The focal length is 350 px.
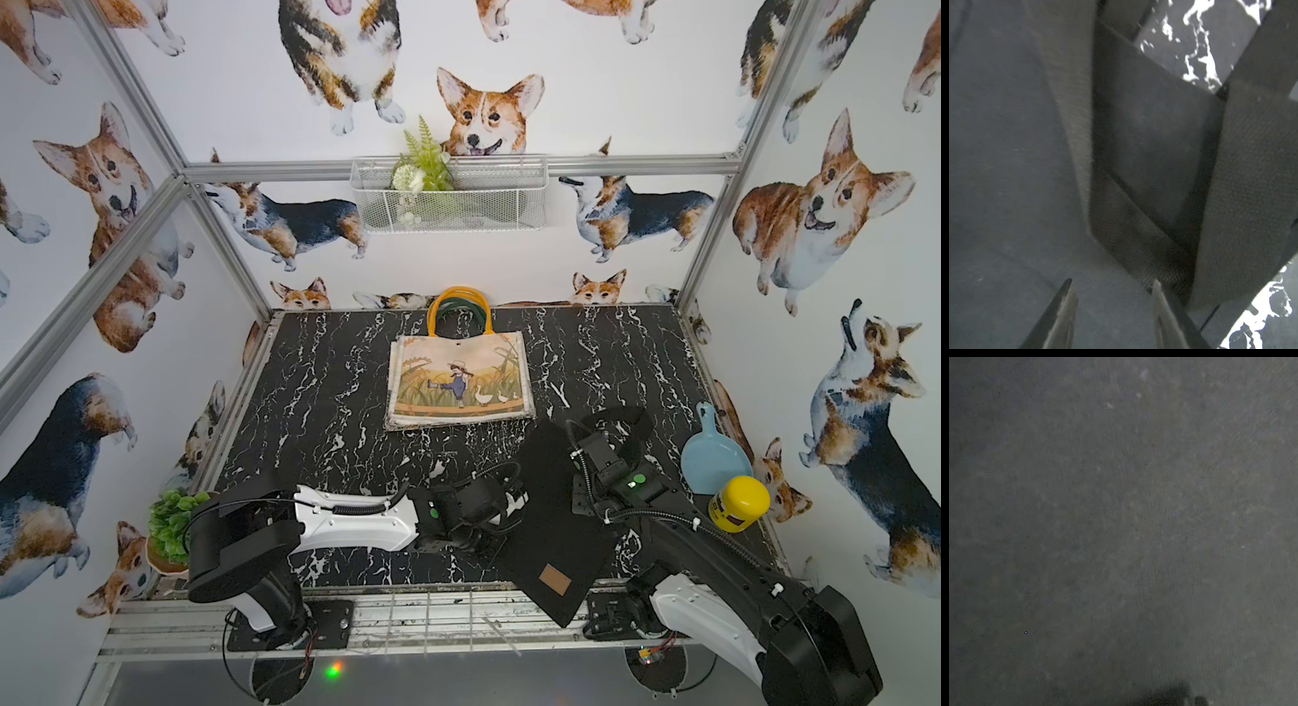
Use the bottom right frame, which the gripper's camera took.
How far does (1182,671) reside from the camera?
93mm

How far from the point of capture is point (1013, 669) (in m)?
0.089

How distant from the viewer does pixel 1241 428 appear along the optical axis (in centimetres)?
8.6

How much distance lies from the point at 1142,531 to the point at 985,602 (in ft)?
0.123

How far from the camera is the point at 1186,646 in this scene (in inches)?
3.63

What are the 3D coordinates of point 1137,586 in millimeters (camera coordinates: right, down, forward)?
(4, 13, 89)

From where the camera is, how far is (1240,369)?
85 millimetres

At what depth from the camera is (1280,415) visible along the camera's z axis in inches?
3.41

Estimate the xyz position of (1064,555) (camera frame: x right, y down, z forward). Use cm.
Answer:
(-1.3, 0.5, 8.7)

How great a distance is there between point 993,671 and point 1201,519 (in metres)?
0.058

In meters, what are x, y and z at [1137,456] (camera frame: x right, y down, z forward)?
(0.004, -0.017, 0.085)

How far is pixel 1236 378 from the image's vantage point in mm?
85

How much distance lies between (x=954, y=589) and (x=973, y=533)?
1.2 cm

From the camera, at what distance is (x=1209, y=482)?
0.087 metres

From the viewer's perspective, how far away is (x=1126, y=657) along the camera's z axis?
0.299 feet

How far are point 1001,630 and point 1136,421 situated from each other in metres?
0.054
